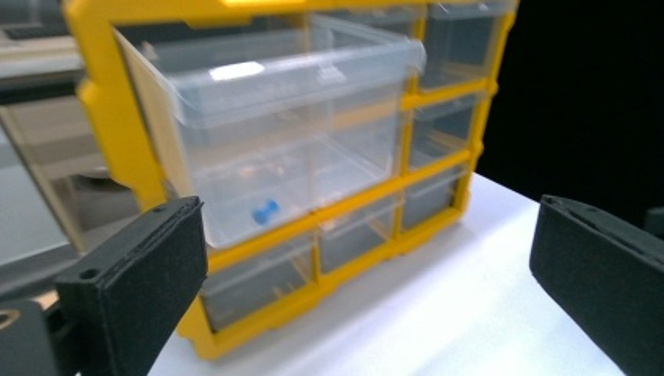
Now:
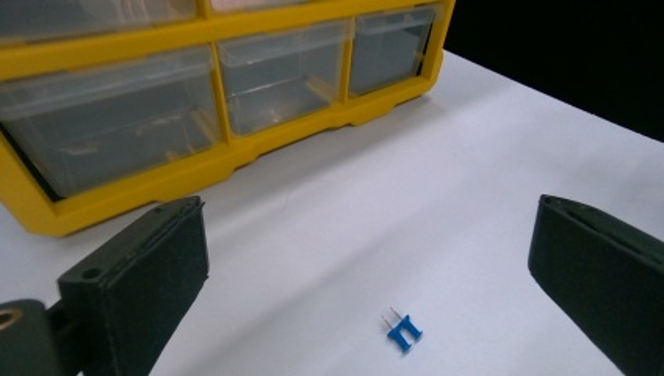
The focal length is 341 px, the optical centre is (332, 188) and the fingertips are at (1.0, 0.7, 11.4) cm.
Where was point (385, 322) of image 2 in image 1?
out of view
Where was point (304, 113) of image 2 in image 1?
[368, 250]
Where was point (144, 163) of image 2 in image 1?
[264, 302]
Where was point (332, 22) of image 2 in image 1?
[389, 195]
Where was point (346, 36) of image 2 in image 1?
[398, 203]
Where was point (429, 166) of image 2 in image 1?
[466, 290]
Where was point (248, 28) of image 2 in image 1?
[337, 214]
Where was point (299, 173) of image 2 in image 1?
[368, 300]
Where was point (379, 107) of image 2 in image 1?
[423, 238]
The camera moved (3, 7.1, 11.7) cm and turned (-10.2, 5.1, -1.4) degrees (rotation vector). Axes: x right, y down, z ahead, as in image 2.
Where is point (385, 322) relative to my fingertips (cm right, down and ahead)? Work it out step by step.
Same point in image 1: out of view, so can't triangulate
Estimated depth ≈ 20.1 cm
Right of the camera = (x - centre x) * depth / focal length = (385 - 332) * 20.1 / 341 = 3.1 cm
Down from the camera = (y - centre y) * depth / focal length = (322 - 188) * 20.1 / 341 = 7.9 cm
From the fingertips = (right, down, depth) - fingertips = (3.1, 7.9, 20.1) - (1.0, 0.7, 11.4) = (2.1, 7.2, 8.7) cm
If I closed now, would that point be between the fingertips? no
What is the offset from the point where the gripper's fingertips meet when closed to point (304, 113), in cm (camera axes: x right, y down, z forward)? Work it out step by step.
Same point in image 1: (368, 250)
Lens distortion: small
Corrected for the turn = (368, 250) rotated by (10.2, -5.1, 1.4) degrees = (336, 189)
Disparity in y = 189 - 113 = 76 px
Pixels from centre = 189 - 188 = 1 px
Depth = (focal length * move down - pixels from centre * move ahead) / disparity = (341 * 7.1 - 1 * 11.7) / 76 = (2421.1 - 11.7) / 76 = 2409.4 / 76 = 31.7 cm
Right of the camera = (x - centre x) * depth / focal length = (304 - 332) * 31.7 / 341 = -2.6 cm
Down from the camera = (y - centre y) * depth / focal length = (113 - 188) * 31.7 / 341 = -7.0 cm
From the fingertips = (right, down, depth) - fingertips = (-2.6, -7.0, 31.7) - (1.0, 0.7, 11.4) = (-3.6, -7.7, 20.3) cm
If I closed now, would that point be between the fingertips? no
